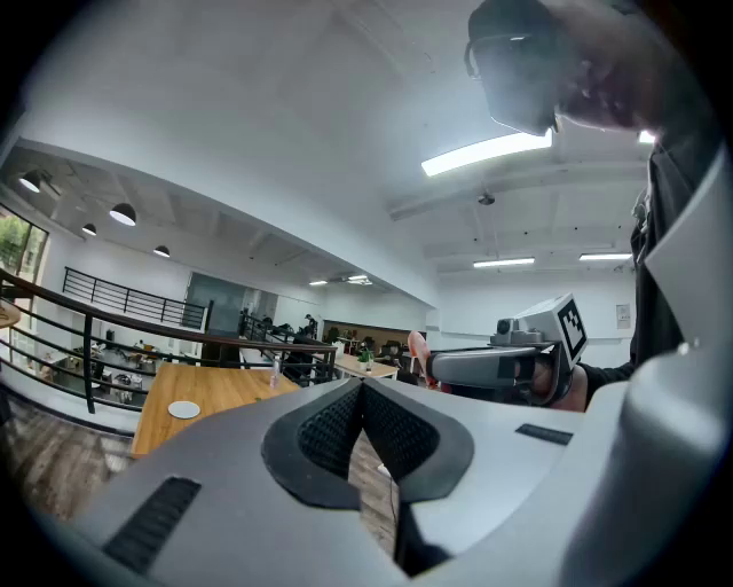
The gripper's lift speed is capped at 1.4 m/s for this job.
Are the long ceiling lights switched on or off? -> The long ceiling lights are switched on.
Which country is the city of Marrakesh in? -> Marrakesh is in Morocco.
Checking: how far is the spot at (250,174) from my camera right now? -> About 4.0 ft from the camera.
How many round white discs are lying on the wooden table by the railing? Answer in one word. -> One
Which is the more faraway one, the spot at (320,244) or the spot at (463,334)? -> The spot at (463,334) is the more distant one.
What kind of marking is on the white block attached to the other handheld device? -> A black and white square-patterned marker
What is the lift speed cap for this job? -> 1.4 m/s
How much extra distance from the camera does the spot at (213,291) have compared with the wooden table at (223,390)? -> Around 12.5 ft, I think.
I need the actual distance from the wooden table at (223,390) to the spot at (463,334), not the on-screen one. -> About 14.5 ft apart.
